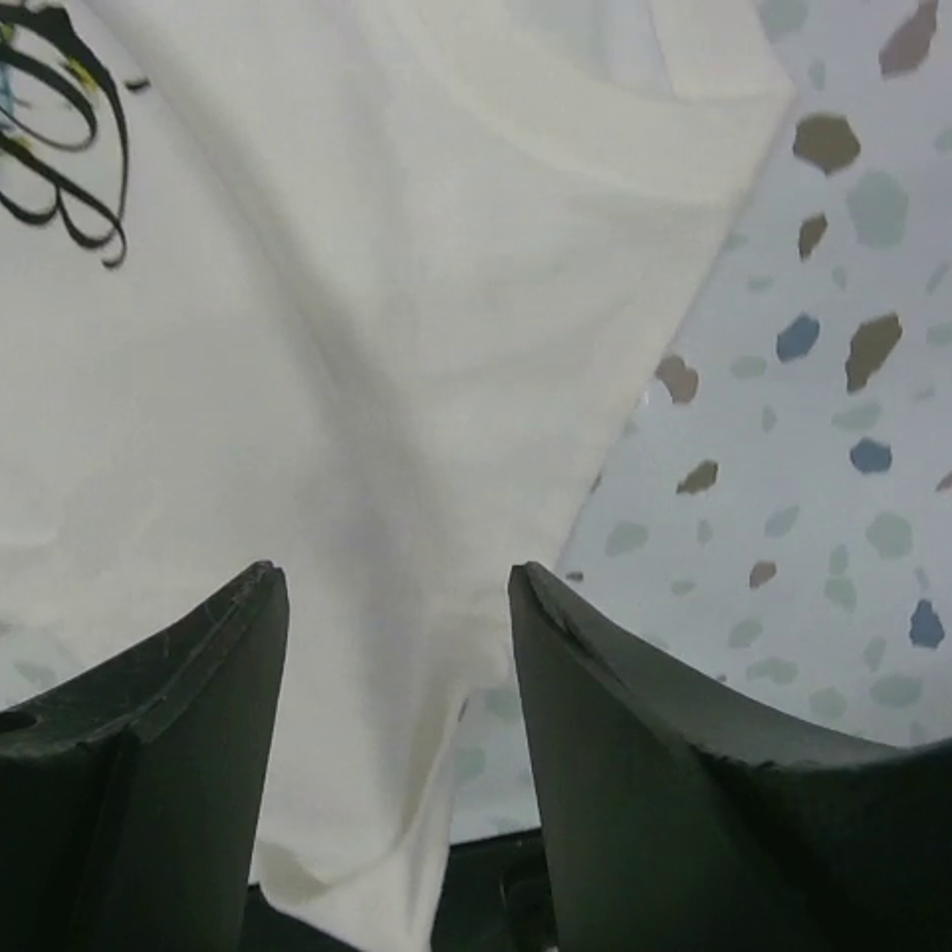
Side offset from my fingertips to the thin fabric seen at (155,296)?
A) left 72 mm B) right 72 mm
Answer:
A
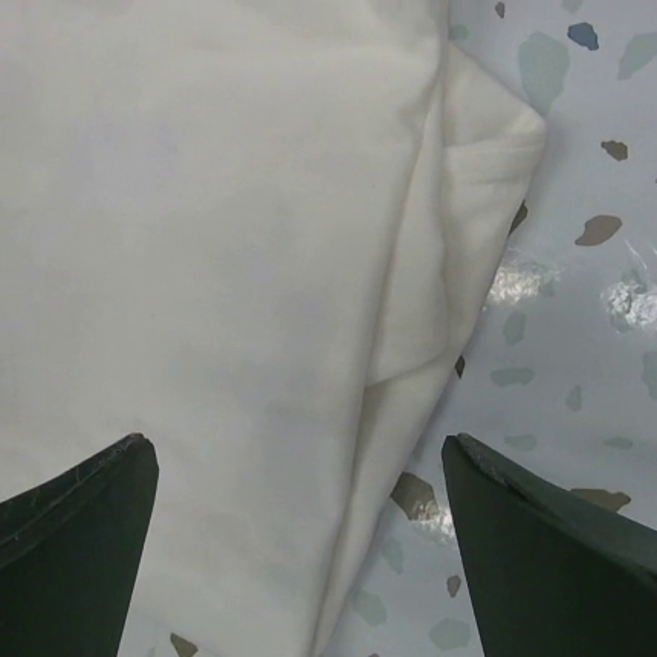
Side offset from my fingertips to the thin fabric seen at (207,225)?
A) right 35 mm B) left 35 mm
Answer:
B
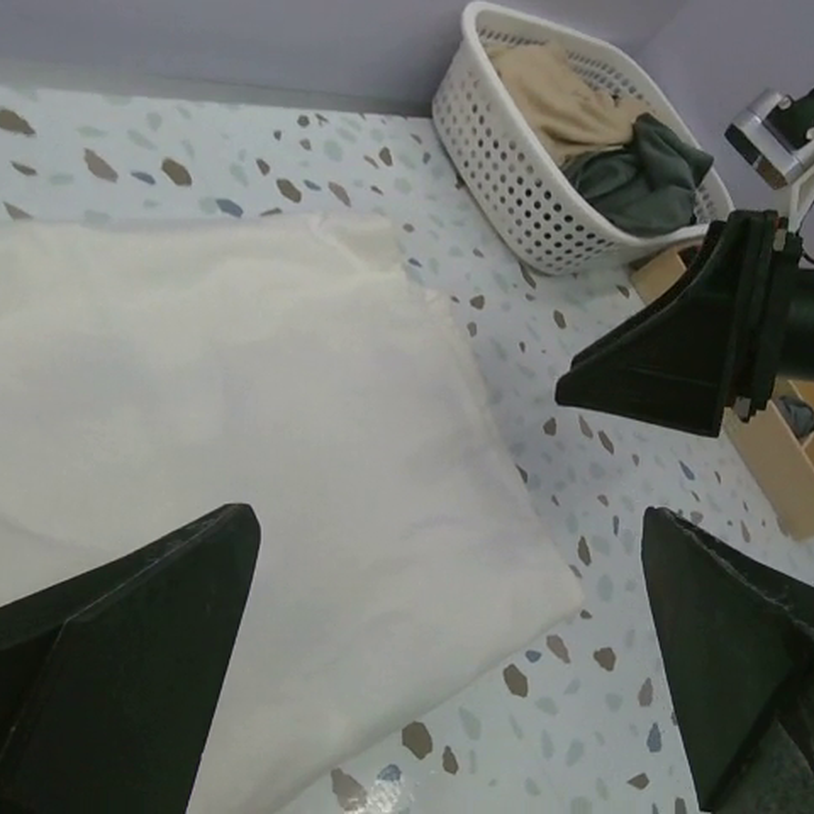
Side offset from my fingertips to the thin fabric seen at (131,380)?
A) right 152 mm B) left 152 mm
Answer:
B
